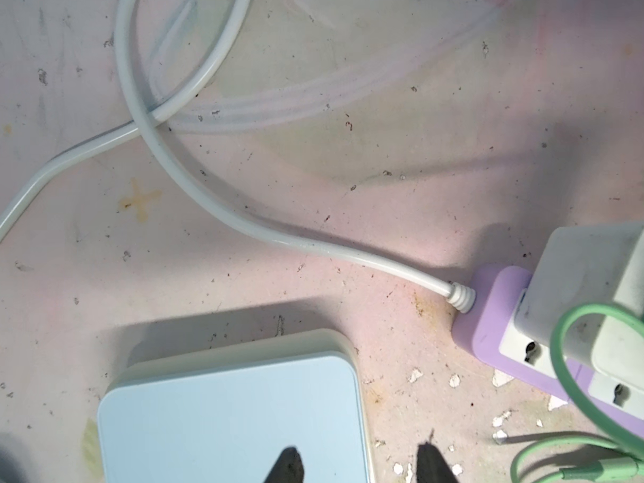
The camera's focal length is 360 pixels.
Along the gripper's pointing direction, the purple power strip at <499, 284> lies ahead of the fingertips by 3 inches.
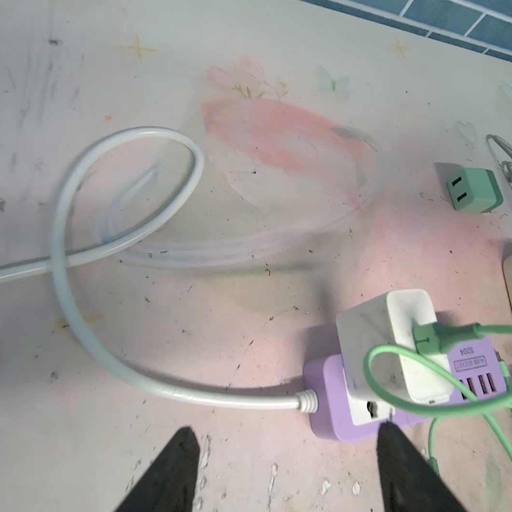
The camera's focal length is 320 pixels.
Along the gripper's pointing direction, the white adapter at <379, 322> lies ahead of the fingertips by 3 inches.
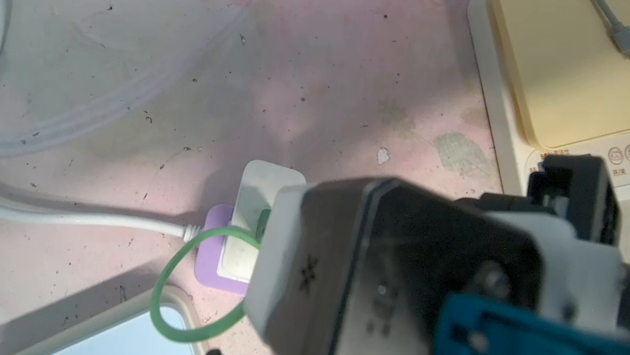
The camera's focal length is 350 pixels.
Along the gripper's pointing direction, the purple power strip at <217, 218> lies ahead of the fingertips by 4 inches.
